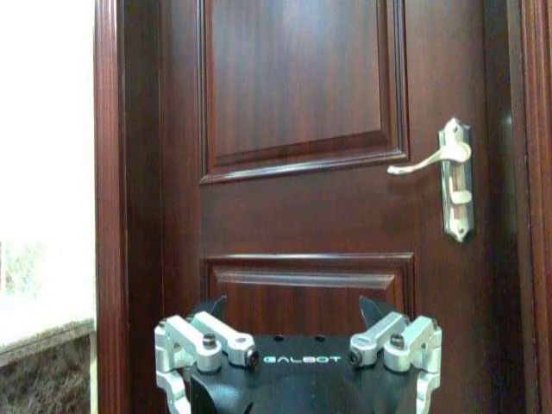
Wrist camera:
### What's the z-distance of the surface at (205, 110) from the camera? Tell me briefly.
Measured from the camera, the surface at (205, 110) is 25.8 in away.

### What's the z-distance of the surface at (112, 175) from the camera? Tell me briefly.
Measured from the camera, the surface at (112, 175) is 23.8 in away.

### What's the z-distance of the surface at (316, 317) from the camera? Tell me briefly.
Measured from the camera, the surface at (316, 317) is 21.5 in away.

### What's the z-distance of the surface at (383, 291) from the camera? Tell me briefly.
Measured from the camera, the surface at (383, 291) is 19.7 in away.

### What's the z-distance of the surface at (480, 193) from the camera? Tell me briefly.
Measured from the camera, the surface at (480, 193) is 17.4 in away.

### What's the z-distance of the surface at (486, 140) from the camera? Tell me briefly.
Measured from the camera, the surface at (486, 140) is 17.3 in away.

